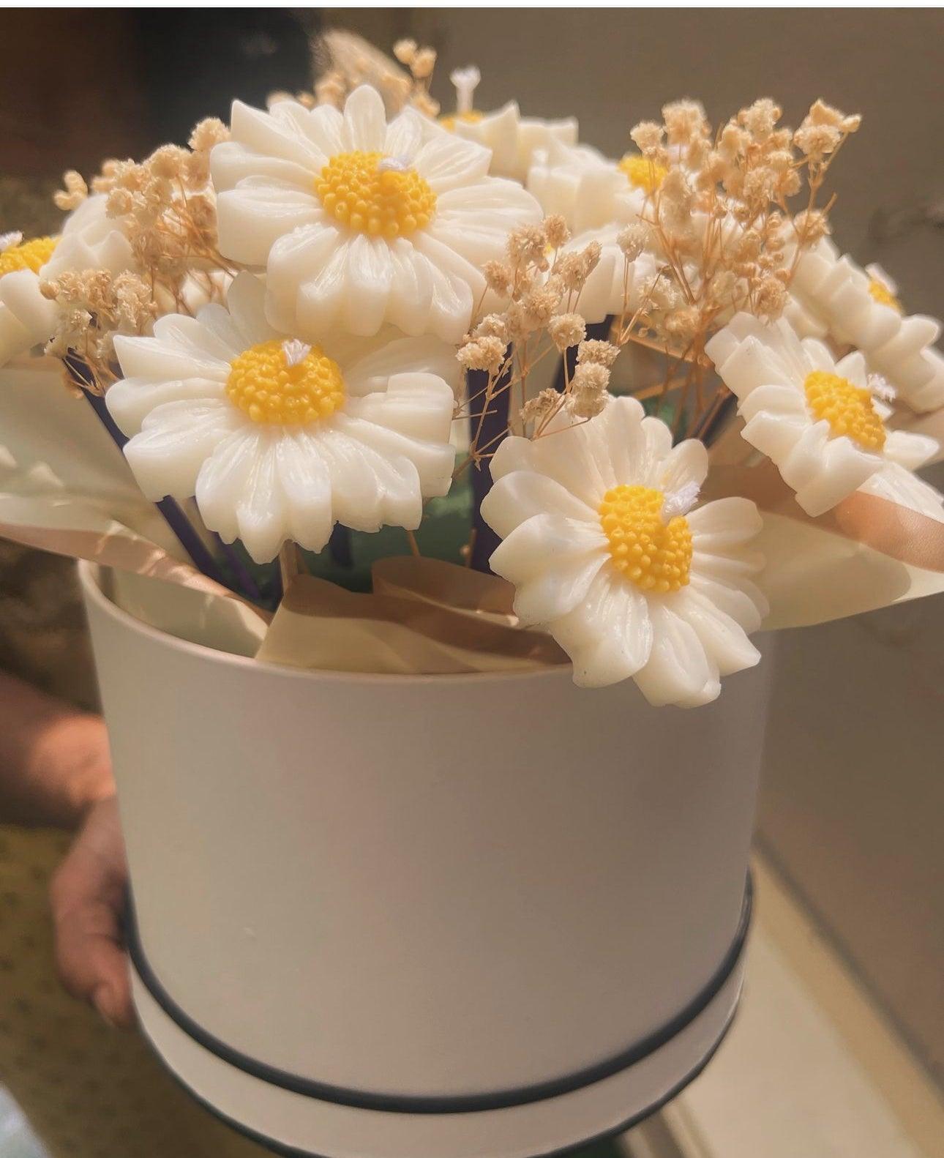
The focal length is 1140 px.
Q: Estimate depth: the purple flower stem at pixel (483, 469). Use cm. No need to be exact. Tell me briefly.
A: 29 centimetres.
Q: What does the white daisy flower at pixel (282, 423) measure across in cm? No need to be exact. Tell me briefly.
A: That'd be about 7 centimetres.
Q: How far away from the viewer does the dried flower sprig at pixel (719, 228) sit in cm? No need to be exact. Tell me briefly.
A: The dried flower sprig at pixel (719, 228) sits about 27 centimetres away.
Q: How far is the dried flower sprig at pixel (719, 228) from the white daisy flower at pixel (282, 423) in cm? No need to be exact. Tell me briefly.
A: About 11 centimetres.
